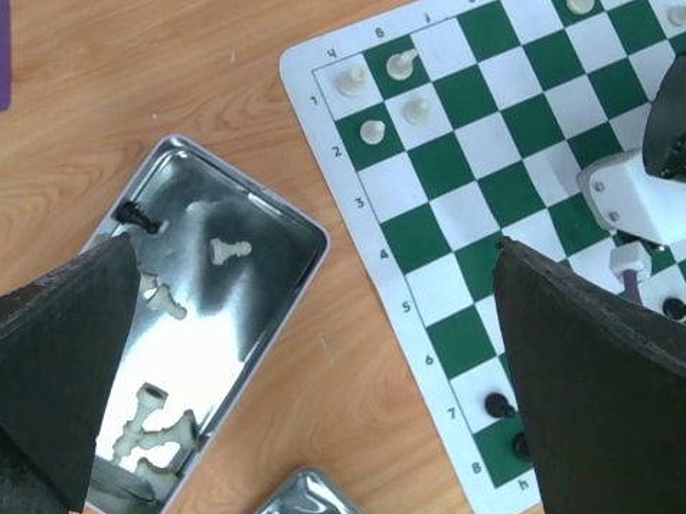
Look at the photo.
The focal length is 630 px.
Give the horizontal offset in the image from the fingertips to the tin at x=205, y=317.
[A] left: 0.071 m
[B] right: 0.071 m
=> [A] left: 0.071 m
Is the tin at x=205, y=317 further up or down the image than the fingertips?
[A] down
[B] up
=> [A] down
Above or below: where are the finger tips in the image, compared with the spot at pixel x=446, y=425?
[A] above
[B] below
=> [A] above
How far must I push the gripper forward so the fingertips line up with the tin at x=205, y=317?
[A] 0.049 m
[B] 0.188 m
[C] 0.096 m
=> [C] 0.096 m
